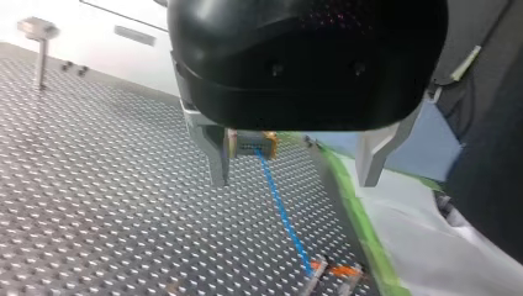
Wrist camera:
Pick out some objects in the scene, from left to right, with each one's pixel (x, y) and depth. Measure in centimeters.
- white hammer-shaped post: [36, 28], 54.1 cm
- orange and gray connector: [241, 142], 40.9 cm
- green tape: [389, 283], 51.7 cm

